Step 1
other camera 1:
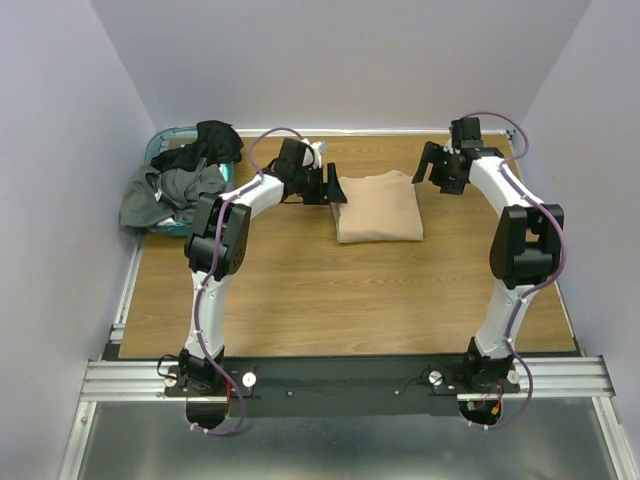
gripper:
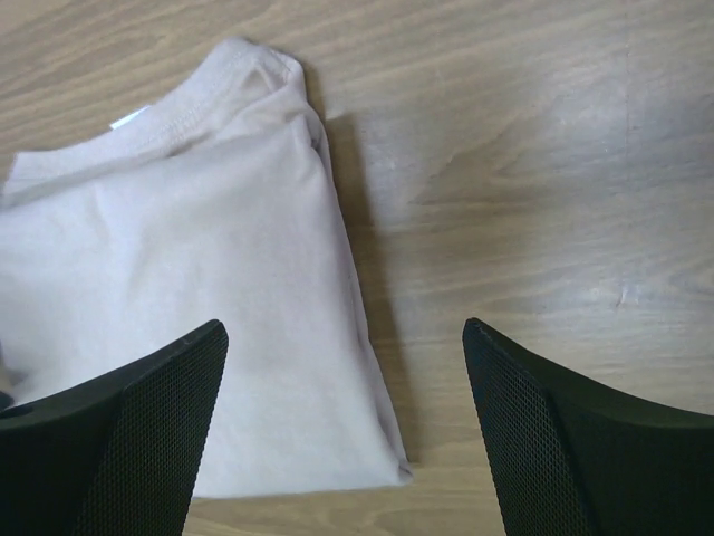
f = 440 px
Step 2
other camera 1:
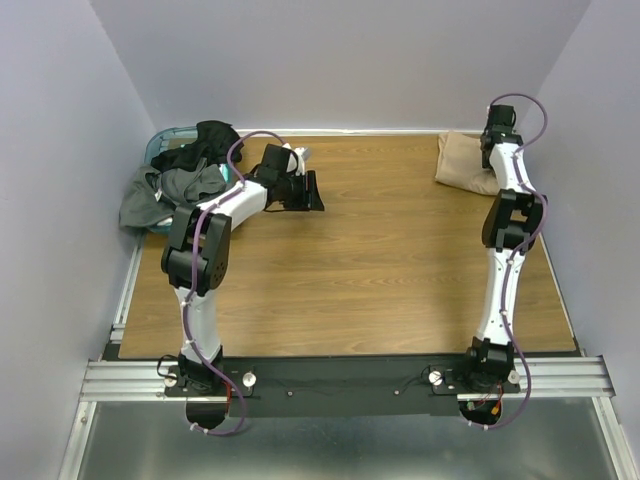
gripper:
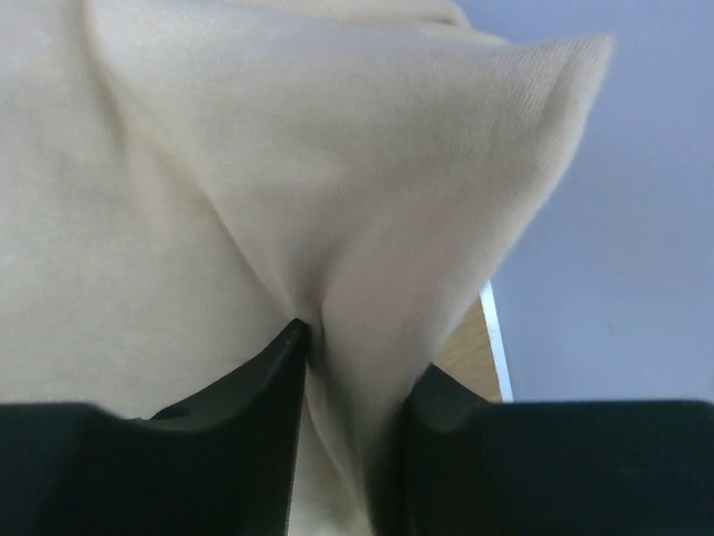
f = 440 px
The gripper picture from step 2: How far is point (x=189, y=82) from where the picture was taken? 0.128 metres
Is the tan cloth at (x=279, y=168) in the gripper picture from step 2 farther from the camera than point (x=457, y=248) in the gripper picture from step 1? No
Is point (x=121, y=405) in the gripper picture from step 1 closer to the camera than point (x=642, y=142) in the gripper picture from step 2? Yes
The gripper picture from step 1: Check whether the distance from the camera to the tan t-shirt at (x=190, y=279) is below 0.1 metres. No
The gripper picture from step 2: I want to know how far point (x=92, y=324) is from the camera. 0.139 metres
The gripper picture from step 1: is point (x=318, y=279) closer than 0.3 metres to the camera Yes
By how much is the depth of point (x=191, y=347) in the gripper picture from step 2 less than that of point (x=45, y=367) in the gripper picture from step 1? 0.128 metres
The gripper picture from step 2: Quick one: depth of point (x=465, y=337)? 0.204 metres
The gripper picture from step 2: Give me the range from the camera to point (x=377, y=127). 0.134 metres
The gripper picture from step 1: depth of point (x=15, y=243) 0.247 metres
